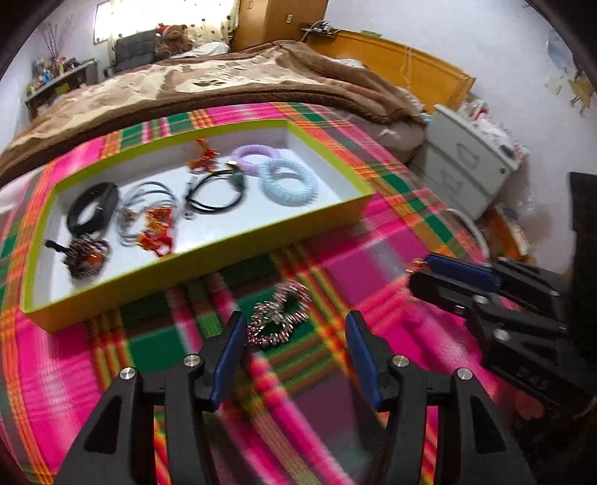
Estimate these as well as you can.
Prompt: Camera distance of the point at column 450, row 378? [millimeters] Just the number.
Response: 64

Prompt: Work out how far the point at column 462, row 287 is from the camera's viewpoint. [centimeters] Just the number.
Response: 10.2

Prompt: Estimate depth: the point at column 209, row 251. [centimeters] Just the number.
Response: 12.4

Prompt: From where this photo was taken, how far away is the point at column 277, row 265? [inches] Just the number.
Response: 6.2

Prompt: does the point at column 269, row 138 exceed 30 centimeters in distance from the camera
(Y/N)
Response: N

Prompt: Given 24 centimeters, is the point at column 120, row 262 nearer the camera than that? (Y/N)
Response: Y

